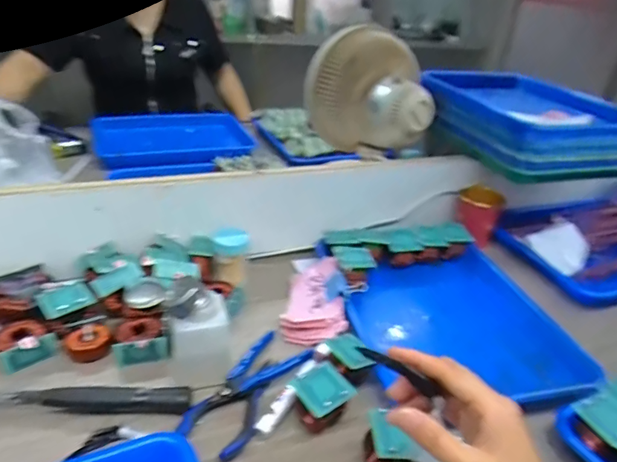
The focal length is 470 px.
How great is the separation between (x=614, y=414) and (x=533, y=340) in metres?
0.13

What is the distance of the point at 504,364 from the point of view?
552 mm

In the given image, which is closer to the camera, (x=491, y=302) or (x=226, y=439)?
(x=226, y=439)

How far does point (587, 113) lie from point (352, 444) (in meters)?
0.69

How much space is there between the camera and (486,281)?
67.9 centimetres

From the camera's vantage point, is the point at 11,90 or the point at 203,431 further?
the point at 11,90

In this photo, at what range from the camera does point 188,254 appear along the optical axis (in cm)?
59.6

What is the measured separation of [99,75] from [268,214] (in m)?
0.63

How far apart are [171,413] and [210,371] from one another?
0.06 m

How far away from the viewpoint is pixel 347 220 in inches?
39.81

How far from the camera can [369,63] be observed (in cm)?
85.6

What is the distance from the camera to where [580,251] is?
71.4 centimetres

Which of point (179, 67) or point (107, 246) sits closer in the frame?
point (107, 246)

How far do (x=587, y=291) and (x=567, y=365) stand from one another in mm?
214

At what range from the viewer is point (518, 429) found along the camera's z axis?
0.903 ft

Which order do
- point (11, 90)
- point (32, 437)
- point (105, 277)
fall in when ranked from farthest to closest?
point (11, 90), point (105, 277), point (32, 437)

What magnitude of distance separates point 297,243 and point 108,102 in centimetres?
67.4

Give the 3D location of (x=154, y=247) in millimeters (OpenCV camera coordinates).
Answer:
(-194, 21, 590)

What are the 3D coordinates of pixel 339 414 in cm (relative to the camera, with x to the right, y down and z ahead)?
(3.0, 17.4, 44.6)

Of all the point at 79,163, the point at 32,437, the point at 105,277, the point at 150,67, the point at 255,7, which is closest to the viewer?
the point at 32,437

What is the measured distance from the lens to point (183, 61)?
1.25m

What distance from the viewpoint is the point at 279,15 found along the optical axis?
2.49m

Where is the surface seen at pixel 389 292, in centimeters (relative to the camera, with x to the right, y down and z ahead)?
(11.2, 8.5, 64.8)
